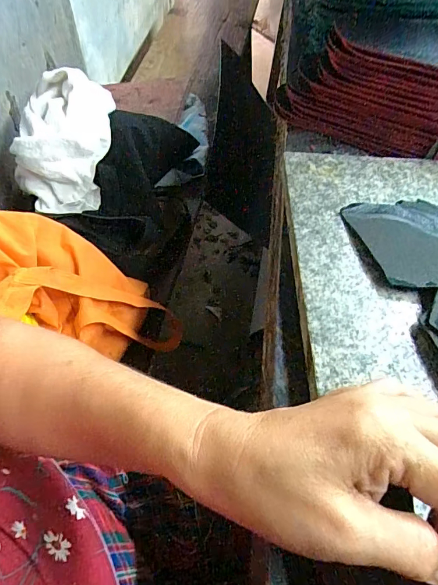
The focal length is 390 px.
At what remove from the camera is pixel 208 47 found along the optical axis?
101.8cm

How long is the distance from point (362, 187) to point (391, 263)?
9.8cm

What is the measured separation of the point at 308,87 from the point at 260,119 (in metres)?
0.333

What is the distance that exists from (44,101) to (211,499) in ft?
2.176

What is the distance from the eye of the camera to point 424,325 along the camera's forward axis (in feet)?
0.895

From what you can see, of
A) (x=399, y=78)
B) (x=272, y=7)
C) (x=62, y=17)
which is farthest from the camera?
(x=272, y=7)

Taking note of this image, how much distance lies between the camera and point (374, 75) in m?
0.368

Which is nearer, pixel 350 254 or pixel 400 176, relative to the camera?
pixel 350 254

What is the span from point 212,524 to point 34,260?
34.8cm

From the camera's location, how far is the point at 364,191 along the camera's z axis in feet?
1.171

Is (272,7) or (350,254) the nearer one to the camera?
(350,254)

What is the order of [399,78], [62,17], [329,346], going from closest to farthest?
[329,346], [399,78], [62,17]

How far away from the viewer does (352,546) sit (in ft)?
0.467

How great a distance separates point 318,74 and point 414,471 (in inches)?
15.30

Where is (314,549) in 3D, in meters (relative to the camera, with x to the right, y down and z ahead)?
(0.036, 0.097, 0.147)

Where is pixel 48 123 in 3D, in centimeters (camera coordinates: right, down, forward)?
(-26.8, -26.5, 60.5)

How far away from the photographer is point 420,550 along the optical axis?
14.3 cm

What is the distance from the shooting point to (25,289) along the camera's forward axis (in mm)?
432

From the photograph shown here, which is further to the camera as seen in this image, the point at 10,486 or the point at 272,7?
the point at 272,7

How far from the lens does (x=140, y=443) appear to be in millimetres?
196

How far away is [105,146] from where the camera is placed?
2.006 ft

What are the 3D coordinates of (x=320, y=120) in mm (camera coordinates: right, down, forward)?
(111, -188, 422)

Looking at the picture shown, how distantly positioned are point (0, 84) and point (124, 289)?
1.497ft
